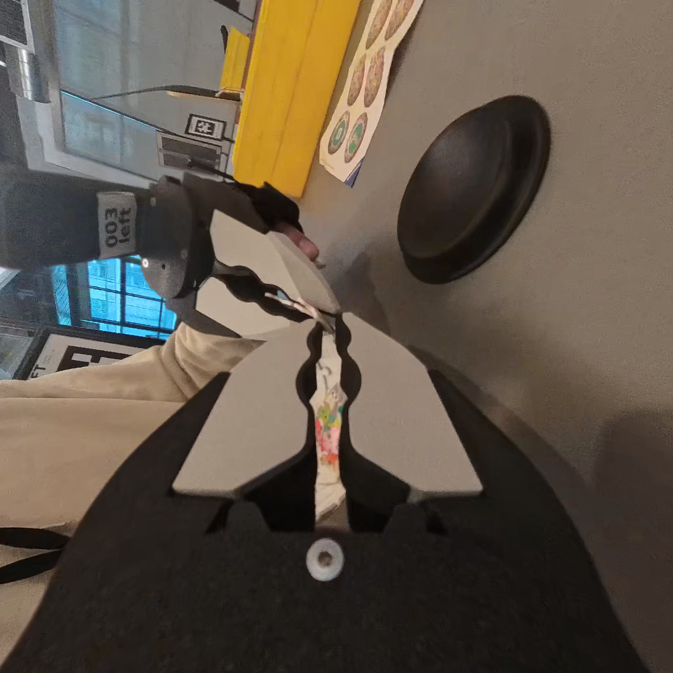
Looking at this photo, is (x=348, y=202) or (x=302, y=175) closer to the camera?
(x=348, y=202)

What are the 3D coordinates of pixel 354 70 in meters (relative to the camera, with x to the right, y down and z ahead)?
(0.019, -0.295, 0.356)

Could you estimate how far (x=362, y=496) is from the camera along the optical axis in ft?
0.243

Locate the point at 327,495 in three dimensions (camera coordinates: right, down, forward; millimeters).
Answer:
(-6, 101, 194)

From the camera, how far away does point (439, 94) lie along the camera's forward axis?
0.205 metres

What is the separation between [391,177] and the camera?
241 mm

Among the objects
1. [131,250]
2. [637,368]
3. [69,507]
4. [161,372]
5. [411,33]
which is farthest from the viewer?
[161,372]

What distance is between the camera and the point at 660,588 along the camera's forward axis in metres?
0.078

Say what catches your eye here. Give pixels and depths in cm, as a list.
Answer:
- yellow box (291, 81): 39.6 cm

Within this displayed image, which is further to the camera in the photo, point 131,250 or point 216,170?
point 216,170

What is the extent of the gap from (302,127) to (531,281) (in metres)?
0.418

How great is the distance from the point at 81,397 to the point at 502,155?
1.651ft

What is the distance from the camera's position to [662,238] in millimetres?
92

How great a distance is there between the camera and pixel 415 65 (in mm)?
240

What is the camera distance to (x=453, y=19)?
20.6 centimetres

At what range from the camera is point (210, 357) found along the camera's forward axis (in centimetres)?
39.3

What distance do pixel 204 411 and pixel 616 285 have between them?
128mm

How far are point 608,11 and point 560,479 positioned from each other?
168mm
